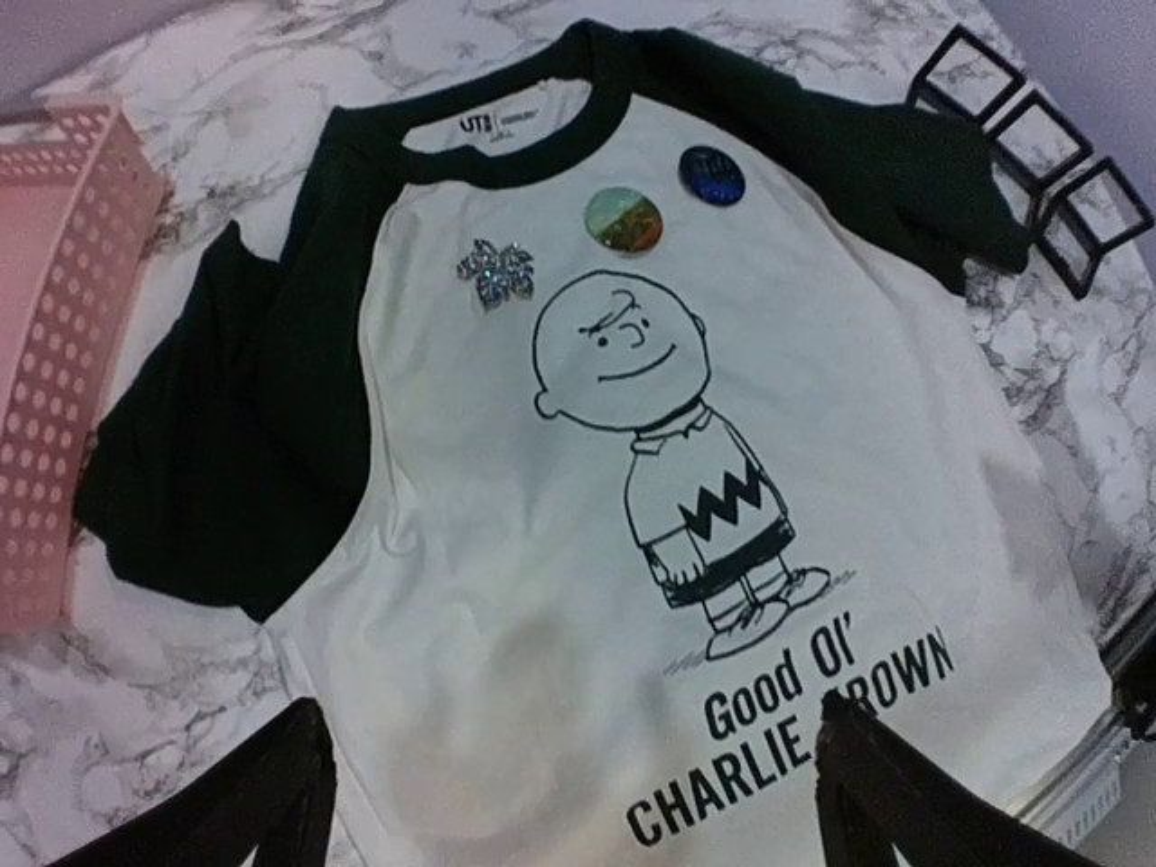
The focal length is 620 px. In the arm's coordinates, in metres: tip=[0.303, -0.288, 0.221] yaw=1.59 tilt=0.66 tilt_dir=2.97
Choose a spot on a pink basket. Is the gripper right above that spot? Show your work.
Pink basket: at (82, 194)
Where the gripper would land: (515, 621)
Offset right in the image ≈ -0.228 m
Offset up in the image ≈ 0.191 m
Image right, in the arm's axes = (cos(yaw), sin(yaw)) = (cos(1.59), sin(1.59)) = (-0.019, 1.000)
Image up, in the arm's axes = (-sin(yaw), cos(yaw)) = (-1.000, -0.019)
Move = offset right × image right + offset up × image up = -0.228 × (-0.019, 1.000) + 0.191 × (-1.000, -0.019) = (-0.187, -0.232) m
New position = tip + move = (0.303, -0.288) + (-0.187, -0.232) = (0.116, -0.520) m
Distance to move = √((-0.187)² + (-0.232)²) = 0.298 m
Lined up (within 0.02 m)? 0.298 ≥ 0.02, so no
